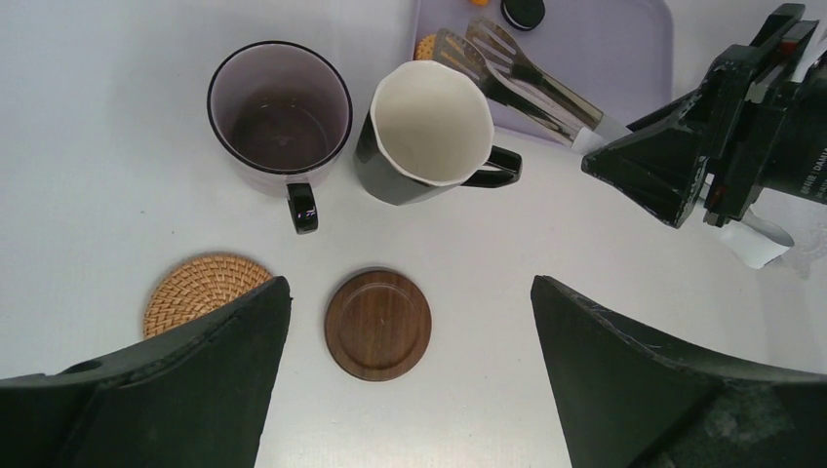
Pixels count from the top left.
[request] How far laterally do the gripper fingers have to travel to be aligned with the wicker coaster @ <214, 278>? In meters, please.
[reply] left 0.149 m
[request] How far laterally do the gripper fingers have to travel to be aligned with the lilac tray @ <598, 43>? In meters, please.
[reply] right 0.205 m
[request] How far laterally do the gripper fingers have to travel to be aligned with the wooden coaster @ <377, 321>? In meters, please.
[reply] left 0.029 m
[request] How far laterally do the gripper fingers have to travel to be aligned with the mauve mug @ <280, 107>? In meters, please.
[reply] left 0.108 m
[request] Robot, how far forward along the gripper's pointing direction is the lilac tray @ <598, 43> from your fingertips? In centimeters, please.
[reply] 37.5 cm
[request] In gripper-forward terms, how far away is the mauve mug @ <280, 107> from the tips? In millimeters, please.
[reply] 215 mm
